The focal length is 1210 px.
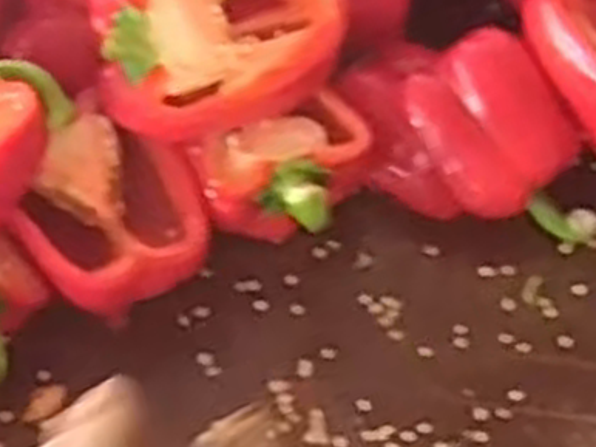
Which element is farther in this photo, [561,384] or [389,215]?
[389,215]

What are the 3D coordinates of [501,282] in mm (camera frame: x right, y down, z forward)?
(94, 27, 559)

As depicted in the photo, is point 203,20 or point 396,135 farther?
point 396,135

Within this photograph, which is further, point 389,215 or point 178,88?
point 389,215

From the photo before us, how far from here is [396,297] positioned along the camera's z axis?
0.557m

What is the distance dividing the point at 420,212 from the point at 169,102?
139mm

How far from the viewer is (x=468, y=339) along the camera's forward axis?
545 millimetres

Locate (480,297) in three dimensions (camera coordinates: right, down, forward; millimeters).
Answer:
(84, 34, 556)

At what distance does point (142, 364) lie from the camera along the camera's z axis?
0.547 meters

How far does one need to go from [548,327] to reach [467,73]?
0.398 feet

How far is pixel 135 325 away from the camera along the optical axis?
1.823ft

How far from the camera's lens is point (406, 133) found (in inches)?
22.67

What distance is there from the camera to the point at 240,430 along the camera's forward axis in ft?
1.015

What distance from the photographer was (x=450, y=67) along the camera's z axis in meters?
0.554

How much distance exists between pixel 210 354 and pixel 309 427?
5.8 centimetres

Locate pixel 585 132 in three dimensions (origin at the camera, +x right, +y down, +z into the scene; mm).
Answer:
(134, -42, 558)

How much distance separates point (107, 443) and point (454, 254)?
29.3 cm

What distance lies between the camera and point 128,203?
56.9 cm

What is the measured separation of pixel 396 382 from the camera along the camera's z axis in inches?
21.03

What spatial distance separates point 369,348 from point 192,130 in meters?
0.125
